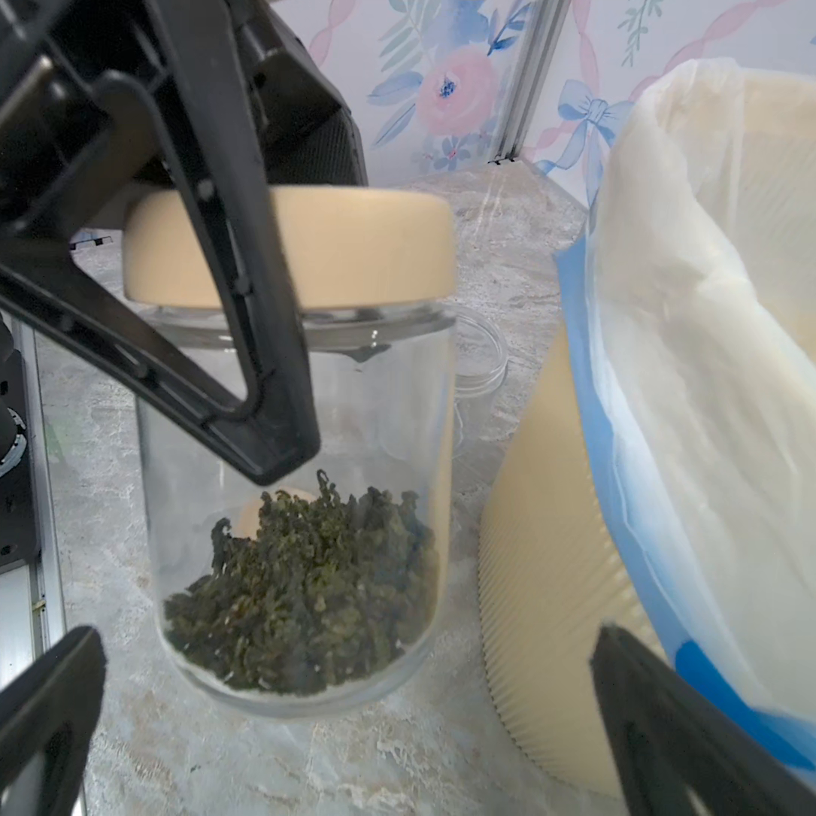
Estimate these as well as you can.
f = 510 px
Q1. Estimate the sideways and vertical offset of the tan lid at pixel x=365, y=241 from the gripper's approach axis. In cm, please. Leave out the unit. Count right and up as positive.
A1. 0.1, 6.3

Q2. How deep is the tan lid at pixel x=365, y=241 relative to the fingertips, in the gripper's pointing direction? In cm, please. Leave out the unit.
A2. 4.2

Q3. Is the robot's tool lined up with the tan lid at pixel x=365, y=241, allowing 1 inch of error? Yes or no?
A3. no

